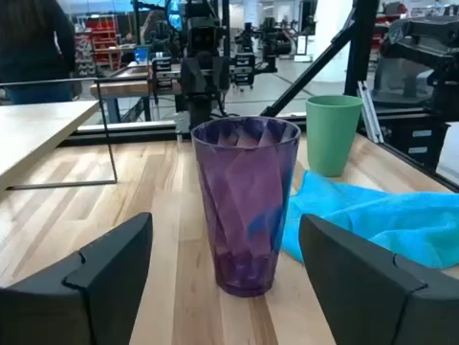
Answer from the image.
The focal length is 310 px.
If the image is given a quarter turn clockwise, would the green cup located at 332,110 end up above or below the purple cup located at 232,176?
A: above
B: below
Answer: B: below
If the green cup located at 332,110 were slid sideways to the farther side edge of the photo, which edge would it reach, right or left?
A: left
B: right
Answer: A: left
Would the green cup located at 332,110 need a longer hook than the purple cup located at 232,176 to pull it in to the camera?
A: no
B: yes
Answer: B: yes
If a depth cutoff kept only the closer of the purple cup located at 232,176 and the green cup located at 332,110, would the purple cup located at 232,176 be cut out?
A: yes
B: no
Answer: B: no
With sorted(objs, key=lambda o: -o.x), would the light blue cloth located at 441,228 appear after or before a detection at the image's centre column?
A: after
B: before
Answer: B: before
